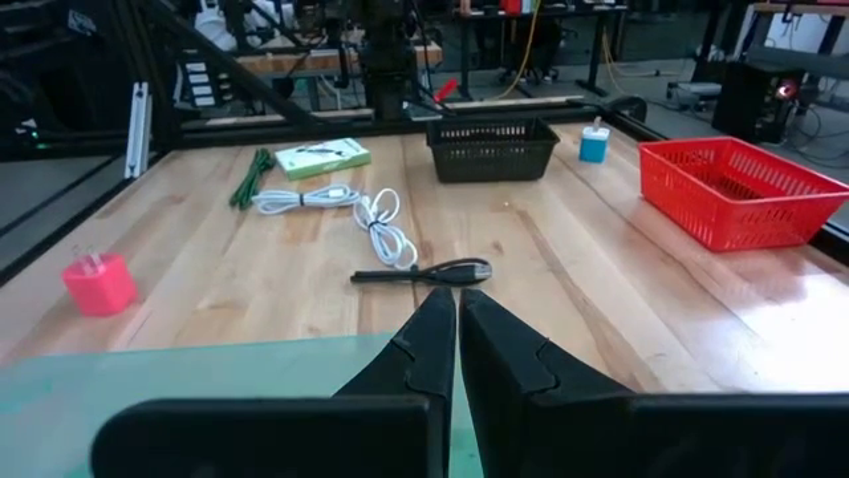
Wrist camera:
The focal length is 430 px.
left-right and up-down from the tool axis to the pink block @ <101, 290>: 25.8 centimetres to the left / 9.8 centimetres down.
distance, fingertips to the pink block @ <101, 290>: 33.9 centimetres.
